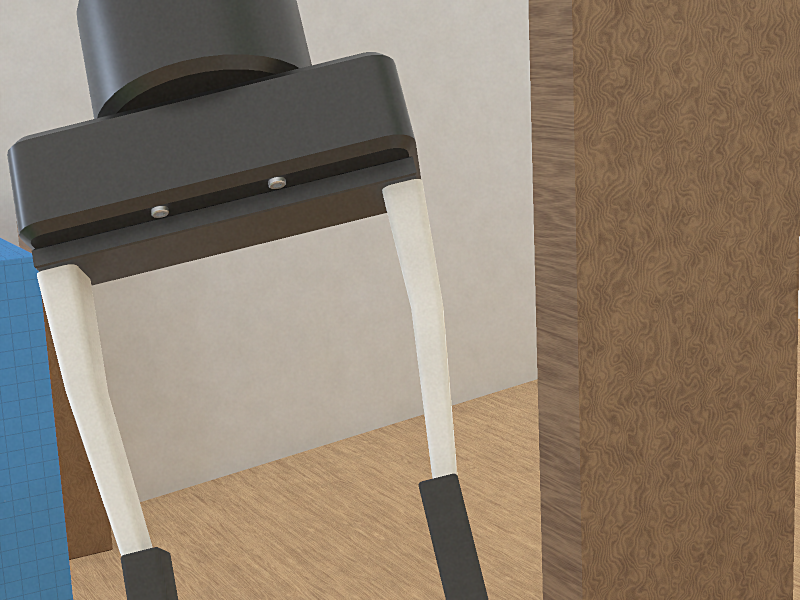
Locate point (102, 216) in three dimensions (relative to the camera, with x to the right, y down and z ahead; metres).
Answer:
(-0.083, -0.023, 0.350)

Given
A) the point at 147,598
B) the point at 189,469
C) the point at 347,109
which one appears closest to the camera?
the point at 147,598

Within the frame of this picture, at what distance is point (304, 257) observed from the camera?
152.54 inches

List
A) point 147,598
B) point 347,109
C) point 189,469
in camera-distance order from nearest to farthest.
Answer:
point 147,598, point 347,109, point 189,469

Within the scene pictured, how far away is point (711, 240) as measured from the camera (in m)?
2.196

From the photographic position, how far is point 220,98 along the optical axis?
0.356 meters

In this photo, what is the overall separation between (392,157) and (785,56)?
2021 millimetres

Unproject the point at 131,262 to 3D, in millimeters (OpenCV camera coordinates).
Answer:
(-79, -11, 368)

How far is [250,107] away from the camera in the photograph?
35.4 cm

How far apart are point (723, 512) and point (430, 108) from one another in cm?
216.8

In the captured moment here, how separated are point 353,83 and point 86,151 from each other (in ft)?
0.256

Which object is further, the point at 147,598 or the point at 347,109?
the point at 347,109

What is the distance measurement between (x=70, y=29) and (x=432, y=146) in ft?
4.420

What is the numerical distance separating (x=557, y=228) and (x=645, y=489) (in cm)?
50.0

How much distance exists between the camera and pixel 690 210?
85.10 inches

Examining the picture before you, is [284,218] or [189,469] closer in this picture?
[284,218]

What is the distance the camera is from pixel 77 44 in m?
3.285

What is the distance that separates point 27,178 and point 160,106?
43mm

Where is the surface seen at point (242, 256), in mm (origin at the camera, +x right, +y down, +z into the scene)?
(-468, -129, 3718)

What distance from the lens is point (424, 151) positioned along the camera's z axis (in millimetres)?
4160

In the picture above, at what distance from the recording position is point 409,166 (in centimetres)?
35.7

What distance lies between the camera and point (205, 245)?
14.53 inches

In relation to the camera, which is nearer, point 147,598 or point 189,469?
point 147,598
